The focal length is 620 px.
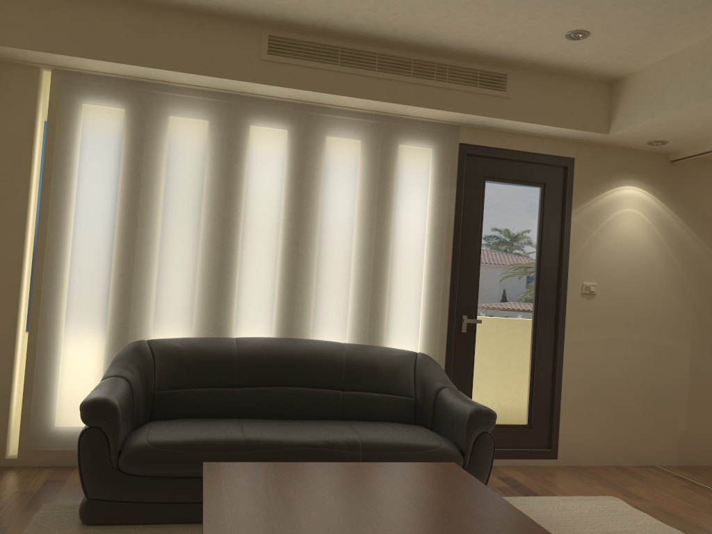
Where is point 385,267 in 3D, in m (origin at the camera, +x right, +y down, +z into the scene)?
(0.22, 0.00, 4.56)

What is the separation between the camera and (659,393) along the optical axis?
16.8ft

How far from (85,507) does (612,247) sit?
4204mm

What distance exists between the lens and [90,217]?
13.4 feet

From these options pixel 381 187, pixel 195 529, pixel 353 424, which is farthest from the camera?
pixel 381 187

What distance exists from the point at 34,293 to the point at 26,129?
107cm

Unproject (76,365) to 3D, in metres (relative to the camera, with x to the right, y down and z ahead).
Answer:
(-1.84, 0.65, 4.04)

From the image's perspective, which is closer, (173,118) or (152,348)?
(152,348)

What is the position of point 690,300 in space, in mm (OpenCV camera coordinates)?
(2837, 280, 5226)

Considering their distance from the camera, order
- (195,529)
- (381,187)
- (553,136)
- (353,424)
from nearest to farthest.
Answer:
(195,529) < (353,424) < (381,187) < (553,136)

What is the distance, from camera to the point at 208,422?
353cm

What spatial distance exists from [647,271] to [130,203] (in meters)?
4.09

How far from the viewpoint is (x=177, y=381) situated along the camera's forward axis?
3787 millimetres

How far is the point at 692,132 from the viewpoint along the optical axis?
4505mm

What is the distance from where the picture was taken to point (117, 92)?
4138 millimetres

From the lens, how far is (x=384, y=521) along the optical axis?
85.3 inches

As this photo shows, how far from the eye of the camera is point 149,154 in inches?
165

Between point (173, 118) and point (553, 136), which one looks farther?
point (553, 136)

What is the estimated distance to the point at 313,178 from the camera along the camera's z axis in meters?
4.45

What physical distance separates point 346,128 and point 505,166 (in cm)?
132

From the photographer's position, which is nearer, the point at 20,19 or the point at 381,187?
the point at 20,19

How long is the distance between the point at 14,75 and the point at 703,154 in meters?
5.08

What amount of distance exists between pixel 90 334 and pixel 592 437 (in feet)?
12.7
